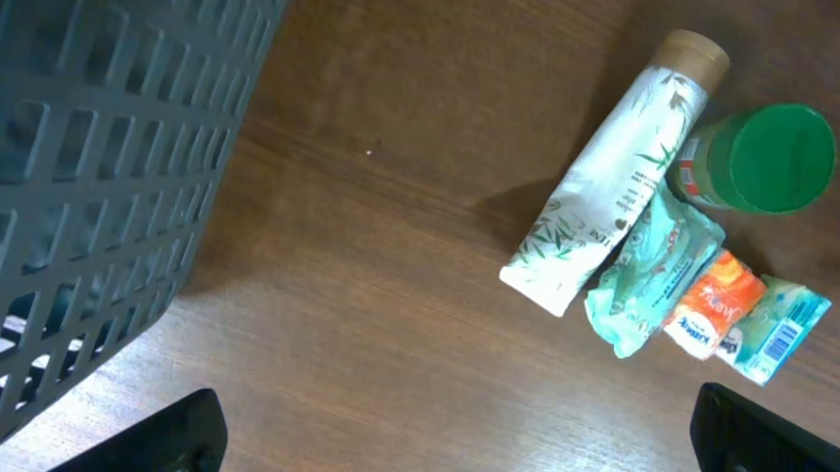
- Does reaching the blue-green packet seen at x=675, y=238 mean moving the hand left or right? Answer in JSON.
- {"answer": "right"}
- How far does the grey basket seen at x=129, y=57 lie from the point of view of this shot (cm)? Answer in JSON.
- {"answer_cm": 17.1}
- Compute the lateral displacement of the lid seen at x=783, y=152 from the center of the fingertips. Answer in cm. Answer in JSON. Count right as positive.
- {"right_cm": 19.2}
